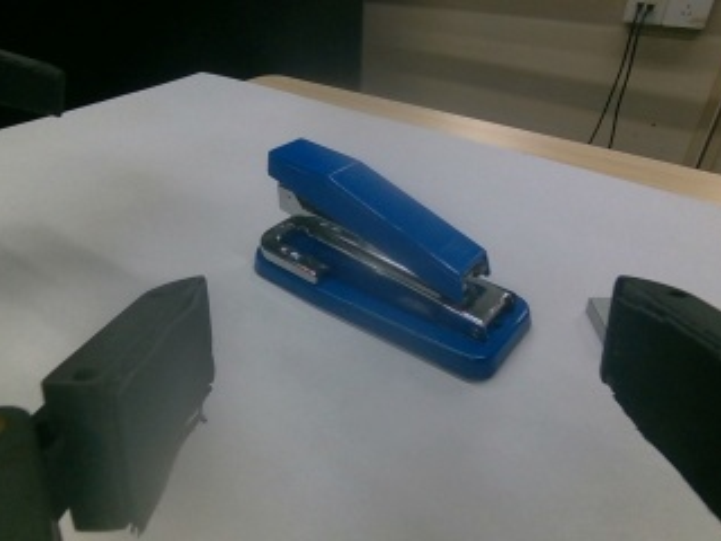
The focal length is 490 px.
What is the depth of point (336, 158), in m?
0.22
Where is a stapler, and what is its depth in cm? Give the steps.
Position in the image: (363, 253)
Edges: (279, 204), (527, 328)
Apparent span = sqrt((527 - 279)**2 + (328 - 204)**2) = 277 px
Actual span ~ 13.0 cm
Distance from the camera = focal length * actual span / apparent span = 490 * 13.0 / 277 = 23.0 cm
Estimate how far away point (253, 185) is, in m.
0.33
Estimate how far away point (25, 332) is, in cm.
22.0
